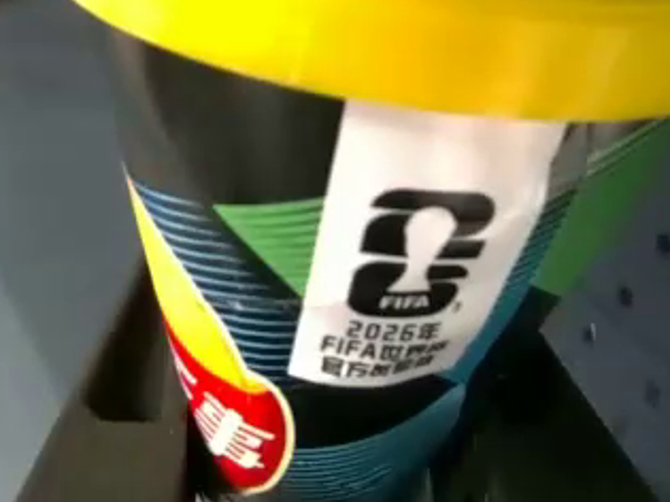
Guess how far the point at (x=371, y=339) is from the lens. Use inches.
About 2.4 in.
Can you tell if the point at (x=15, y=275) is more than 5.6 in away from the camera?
Yes.
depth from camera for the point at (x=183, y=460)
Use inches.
About 3.1 in.
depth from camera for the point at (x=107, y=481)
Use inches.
About 2.9 in.
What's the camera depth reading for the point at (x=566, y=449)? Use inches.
About 3.3 in.
